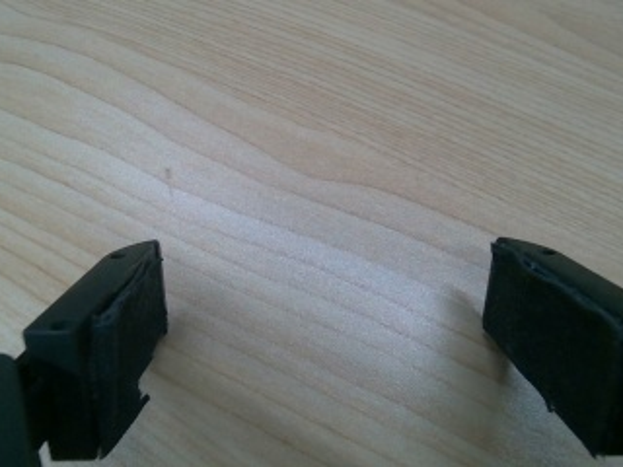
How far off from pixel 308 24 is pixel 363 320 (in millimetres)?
115

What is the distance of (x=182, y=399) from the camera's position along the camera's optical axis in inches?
3.69

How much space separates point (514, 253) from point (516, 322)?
1.3cm

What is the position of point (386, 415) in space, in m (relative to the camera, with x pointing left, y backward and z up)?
(-0.017, -0.095, -0.041)

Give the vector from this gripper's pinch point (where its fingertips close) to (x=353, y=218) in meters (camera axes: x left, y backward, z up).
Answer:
(-0.009, -0.006, 0.011)

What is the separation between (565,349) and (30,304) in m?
0.116

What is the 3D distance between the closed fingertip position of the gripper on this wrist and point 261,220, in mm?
20

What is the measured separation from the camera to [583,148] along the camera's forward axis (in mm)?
136

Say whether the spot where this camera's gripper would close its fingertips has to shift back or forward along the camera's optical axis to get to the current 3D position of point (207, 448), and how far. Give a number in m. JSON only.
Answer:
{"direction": "back", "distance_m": 0.023}

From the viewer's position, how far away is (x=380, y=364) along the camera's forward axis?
0.100 m

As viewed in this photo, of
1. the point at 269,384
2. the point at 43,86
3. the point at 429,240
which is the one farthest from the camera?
the point at 43,86

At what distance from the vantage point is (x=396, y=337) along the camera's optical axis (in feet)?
0.340

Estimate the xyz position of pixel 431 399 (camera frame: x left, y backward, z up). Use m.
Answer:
(-0.027, -0.097, -0.038)

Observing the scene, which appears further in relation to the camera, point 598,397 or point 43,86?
point 43,86

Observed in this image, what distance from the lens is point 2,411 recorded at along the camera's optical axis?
0.157 feet

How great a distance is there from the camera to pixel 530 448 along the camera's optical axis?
3.70 inches

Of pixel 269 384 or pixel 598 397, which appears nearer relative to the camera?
pixel 598 397

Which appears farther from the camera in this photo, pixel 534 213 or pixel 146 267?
pixel 534 213

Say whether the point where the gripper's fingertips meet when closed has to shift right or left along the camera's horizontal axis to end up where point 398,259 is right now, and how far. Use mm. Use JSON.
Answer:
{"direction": "right", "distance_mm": 20}

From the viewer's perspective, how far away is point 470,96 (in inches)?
5.70

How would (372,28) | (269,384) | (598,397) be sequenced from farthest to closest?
1. (372,28)
2. (269,384)
3. (598,397)

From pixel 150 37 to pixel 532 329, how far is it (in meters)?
0.153

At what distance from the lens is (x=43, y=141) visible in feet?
0.416

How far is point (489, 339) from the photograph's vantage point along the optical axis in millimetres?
105

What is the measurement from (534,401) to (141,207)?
4.35 inches

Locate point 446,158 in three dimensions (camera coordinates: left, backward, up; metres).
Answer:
(-0.041, -0.131, 0.023)

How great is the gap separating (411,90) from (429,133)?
19 mm
